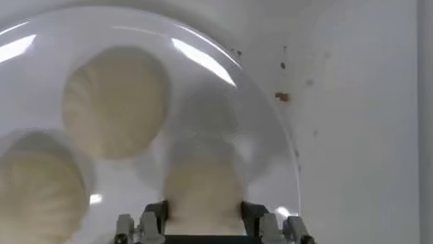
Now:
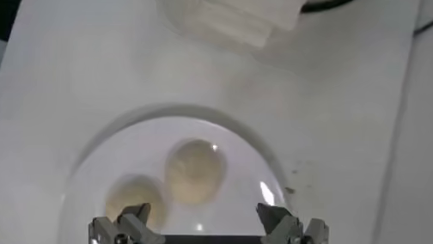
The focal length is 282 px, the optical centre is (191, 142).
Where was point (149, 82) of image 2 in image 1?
out of view
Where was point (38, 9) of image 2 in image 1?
out of view
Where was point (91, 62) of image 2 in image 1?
out of view
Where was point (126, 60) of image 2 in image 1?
out of view
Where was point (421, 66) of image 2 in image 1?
out of view
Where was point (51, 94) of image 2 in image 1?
out of view
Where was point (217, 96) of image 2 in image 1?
out of view
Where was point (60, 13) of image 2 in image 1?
out of view
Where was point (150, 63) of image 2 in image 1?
out of view
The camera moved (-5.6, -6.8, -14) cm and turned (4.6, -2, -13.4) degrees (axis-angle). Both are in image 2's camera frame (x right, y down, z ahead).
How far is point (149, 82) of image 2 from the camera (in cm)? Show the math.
In image 1: out of view, so can't triangulate
Estimated depth ~ 38.9 cm
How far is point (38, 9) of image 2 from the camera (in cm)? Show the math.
In image 1: out of view, so can't triangulate
Estimated depth ~ 38.0 cm
